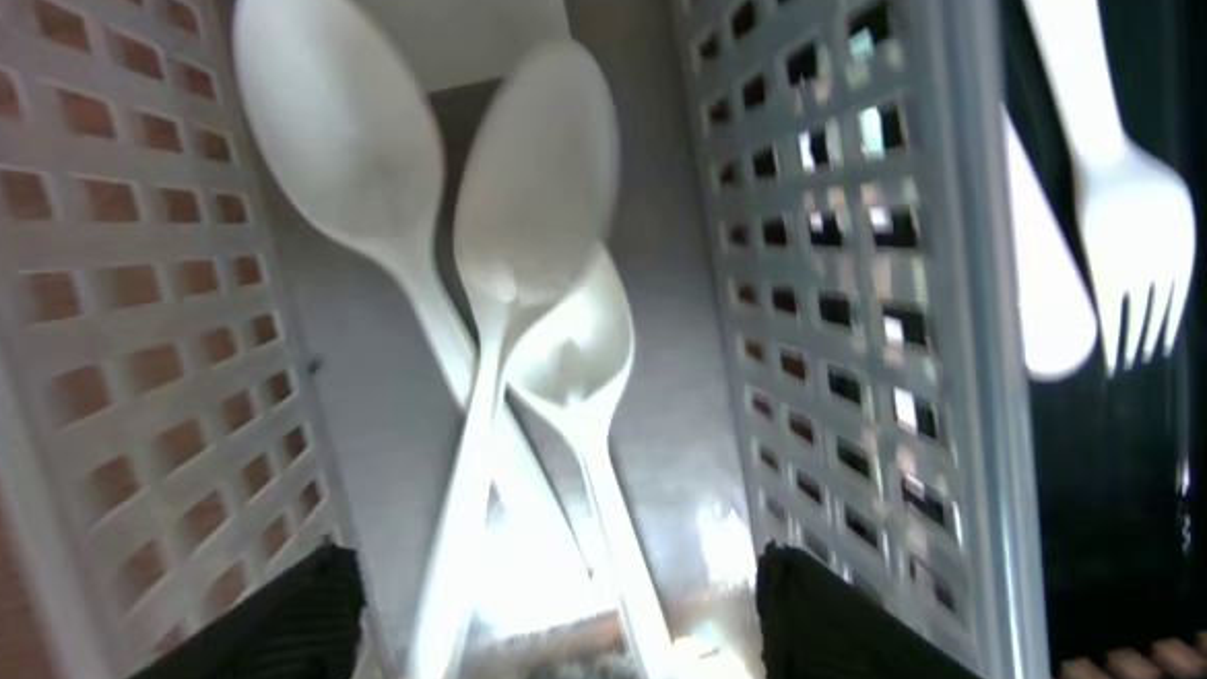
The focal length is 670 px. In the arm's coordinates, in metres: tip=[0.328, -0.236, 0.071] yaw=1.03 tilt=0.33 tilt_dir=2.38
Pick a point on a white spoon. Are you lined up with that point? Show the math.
White spoon: pixel (535, 207)
Going straight down, the gripper lands at: (527, 441)
Offset right in the image ≈ 0.001 m
Offset up in the image ≈ 0.058 m
Image right, in the arm's axes = (cos(yaw), sin(yaw)) = (cos(1.03), sin(1.03)) = (0.515, 0.857)
Image up, in the arm's axes = (-sin(yaw), cos(yaw)) = (-0.857, 0.515)
Move = offset right × image right + offset up × image up = 0.001 × (0.515, 0.857) + 0.058 × (-0.857, 0.515) = (-0.049, 0.031) m
Goal = tip + move = (0.328, -0.236) + (-0.049, 0.031) = (0.279, -0.205) m
Length of the move = √((-0.049)² + 0.031²) = 0.058 m
Lined up (within 0.02 m)? 0.058 ≥ 0.02, so no
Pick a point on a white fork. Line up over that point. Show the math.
White fork: pixel (1135, 207)
Going straight down, the gripper lands at: (527, 441)
Offset right in the image ≈ 0.145 m
Offset up in the image ≈ 0.059 m
Image right, in the arm's axes = (cos(yaw), sin(yaw)) = (cos(1.03), sin(1.03)) = (0.515, 0.857)
Image up, in the arm's axes = (-sin(yaw), cos(yaw)) = (-0.857, 0.515)
Move = offset right × image right + offset up × image up = 0.145 × (0.515, 0.857) + 0.059 × (-0.857, 0.515) = (0.024, 0.155) m
Goal = tip + move = (0.328, -0.236) + (0.024, 0.155) = (0.352, -0.081) m
Length of the move = √(0.024² + 0.155²) = 0.157 m
Lined up before moving (within 0.02 m)? 0.157 ≥ 0.02, so no
